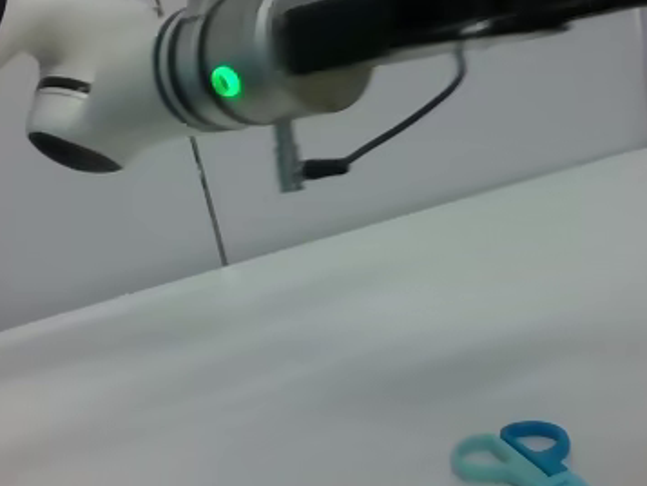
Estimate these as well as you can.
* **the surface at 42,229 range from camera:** 87.8 cm
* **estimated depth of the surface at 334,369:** 64.1 cm
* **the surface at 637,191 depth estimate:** 86.6 cm
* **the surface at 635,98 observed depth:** 98.3 cm
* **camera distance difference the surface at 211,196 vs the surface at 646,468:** 45.5 cm
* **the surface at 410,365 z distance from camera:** 61.8 cm
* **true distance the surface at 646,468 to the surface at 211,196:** 52.6 cm
